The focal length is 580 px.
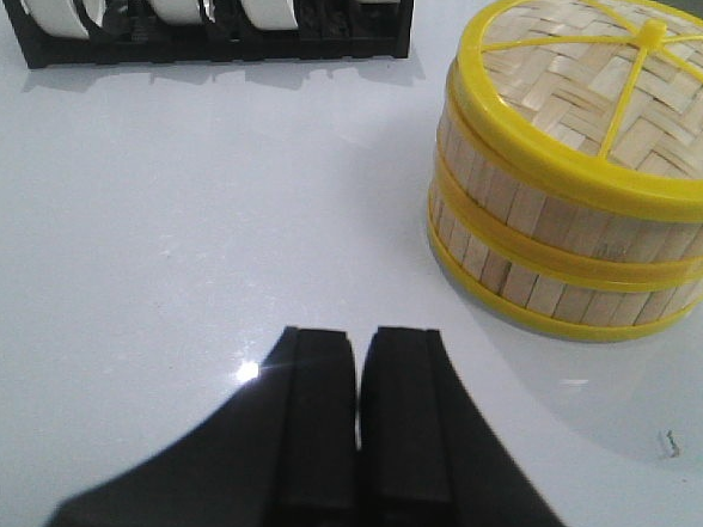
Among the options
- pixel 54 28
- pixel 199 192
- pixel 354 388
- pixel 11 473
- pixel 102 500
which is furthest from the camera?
pixel 54 28

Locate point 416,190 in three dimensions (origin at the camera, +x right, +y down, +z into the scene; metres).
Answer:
(0.056, -0.063, 0.502)

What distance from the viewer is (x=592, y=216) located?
32.7 cm

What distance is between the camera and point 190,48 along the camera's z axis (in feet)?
2.011

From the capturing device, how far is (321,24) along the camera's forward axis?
0.638 metres

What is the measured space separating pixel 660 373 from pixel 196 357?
11.88 inches

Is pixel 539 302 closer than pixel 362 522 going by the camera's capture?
No

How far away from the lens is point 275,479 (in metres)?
0.074

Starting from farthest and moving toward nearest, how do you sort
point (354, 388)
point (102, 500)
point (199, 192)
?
point (199, 192), point (354, 388), point (102, 500)

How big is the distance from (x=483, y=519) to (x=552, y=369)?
34.0cm

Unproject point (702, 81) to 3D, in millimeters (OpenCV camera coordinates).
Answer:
(209, -109, 346)

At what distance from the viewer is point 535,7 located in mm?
400

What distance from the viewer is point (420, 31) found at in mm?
689

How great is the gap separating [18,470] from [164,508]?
12.66 inches

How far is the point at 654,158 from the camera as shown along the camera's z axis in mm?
316

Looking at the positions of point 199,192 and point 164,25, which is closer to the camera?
point 199,192

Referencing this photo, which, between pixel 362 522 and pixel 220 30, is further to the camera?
pixel 220 30

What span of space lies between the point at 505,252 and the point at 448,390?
0.971ft

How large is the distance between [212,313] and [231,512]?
34.8cm

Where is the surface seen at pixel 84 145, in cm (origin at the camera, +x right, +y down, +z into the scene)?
(-23.8, -10.6, 52.4)

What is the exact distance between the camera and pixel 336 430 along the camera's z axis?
8.6cm

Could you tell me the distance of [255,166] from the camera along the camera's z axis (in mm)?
515

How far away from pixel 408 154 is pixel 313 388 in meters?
0.461
